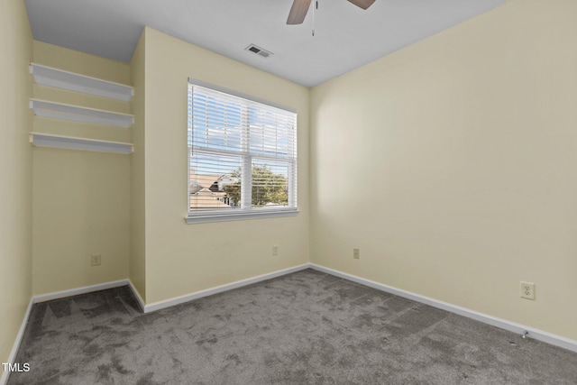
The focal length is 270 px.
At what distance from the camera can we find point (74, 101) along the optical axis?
287 centimetres

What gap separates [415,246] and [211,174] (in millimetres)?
2292

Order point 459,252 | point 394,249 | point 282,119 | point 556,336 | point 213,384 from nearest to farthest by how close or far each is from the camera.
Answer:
point 213,384, point 556,336, point 459,252, point 394,249, point 282,119

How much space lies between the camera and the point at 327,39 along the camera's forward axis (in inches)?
106

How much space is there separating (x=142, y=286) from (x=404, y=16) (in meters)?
3.41

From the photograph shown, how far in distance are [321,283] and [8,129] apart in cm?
304

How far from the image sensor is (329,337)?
208cm

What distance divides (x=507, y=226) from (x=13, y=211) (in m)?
3.61

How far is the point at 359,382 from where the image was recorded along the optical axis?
1.60 m

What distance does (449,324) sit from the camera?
7.52 ft

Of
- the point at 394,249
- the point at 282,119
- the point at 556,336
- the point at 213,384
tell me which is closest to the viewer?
the point at 213,384

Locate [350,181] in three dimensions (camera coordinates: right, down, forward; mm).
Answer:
(770, -135, 3412)

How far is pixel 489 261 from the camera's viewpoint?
230 cm

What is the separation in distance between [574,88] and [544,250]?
3.82 feet

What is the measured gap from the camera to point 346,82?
3449mm

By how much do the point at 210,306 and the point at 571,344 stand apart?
283 cm

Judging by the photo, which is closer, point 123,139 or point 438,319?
point 438,319

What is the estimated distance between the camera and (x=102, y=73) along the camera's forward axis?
120 inches

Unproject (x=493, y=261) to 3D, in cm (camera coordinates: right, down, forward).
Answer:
(171, 58, 228)

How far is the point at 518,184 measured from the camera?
2143 mm

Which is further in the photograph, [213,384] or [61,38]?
[61,38]

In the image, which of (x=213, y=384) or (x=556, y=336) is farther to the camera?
(x=556, y=336)

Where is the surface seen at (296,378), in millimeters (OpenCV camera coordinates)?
(46, 1110, 1636)
